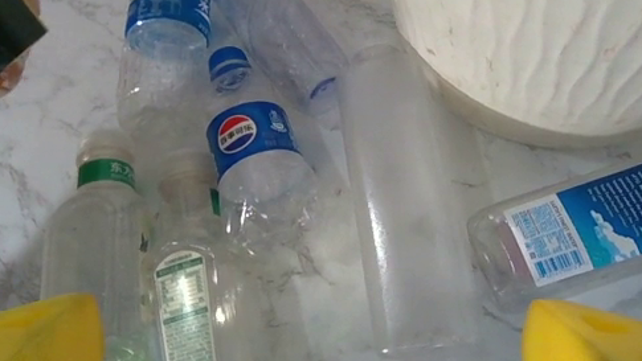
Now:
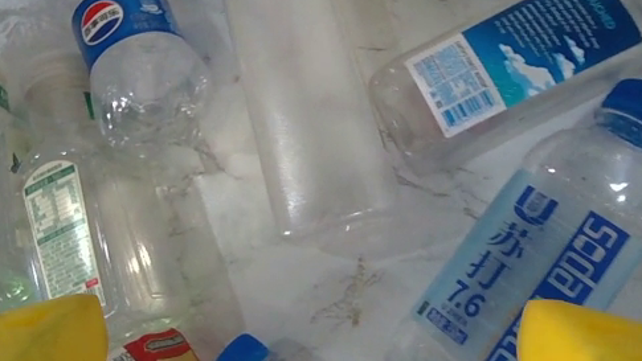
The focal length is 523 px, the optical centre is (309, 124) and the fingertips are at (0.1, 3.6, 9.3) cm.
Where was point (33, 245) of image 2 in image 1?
[158, 322]
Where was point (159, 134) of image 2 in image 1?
[274, 238]
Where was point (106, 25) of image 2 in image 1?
[241, 138]
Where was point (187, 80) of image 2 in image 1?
[304, 194]
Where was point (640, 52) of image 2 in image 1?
out of view
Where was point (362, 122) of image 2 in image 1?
[456, 254]
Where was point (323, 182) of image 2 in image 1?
[417, 305]
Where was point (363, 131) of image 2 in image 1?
[456, 263]
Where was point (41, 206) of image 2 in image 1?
[170, 290]
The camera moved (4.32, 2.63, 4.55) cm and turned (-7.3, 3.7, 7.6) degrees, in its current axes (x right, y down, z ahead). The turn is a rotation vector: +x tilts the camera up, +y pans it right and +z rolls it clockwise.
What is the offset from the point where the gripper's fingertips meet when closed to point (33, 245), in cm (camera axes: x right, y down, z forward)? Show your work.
In image 1: (158, 322)
Lens distortion: small
With the camera's turn undone = (158, 322) rotated by (7.3, -3.7, -7.6) degrees = (151, 272)
Disparity in x = 151 − 33 = 118 px
Pixels from centre = 151 − 309 = -158 px
Depth = (focal length × move right − pixels from centre × move ahead) / disparity = (523 × 4.32 − (-158) × 4.55) / 118 = (2259.36 − (-718.9)) / 118 = 2978.26 / 118 = 25.2 cm
Right of the camera ≈ -13.4 cm
Down from the camera ≈ 5.9 cm
From the fingertips = (right, down, depth) − fingertips = (-13.4, 5.9, 25.2) − (0.1, 3.6, 9.3) = (-13.5, 2.3, 15.9) cm
If I closed now, would that point be between the fingertips? no
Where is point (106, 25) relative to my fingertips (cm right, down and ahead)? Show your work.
In image 1: (241, 138)
Lens distortion: small
With the camera's turn undone = (241, 138) rotated by (7.3, -3.7, -7.6) degrees = (204, 82)
Disparity in x = 204 − 106 = 98 px
Pixels from centre = 204 − 309 = -105 px
Depth = (focal length × move right − pixels from centre × move ahead) / disparity = (523 × 4.32 − (-105) × 4.55) / 98 = (2259.36 − (-477.75)) / 98 = 2737.11 / 98 = 27.9 cm
Right of the camera = (x − centre x) × depth / focal length = (106 − 309) × 27.9 / 523 = -10.8 cm
Down from the camera = (y − centre y) × depth / focal length = (25 − 124) × 27.9 / 523 = -5.3 cm
From the fingertips = (right, down, depth) − fingertips = (-10.8, -5.3, 27.9) − (0.1, 3.6, 9.3) = (-10.9, -8.9, 18.6) cm
If I closed now, would that point be between the fingertips? no
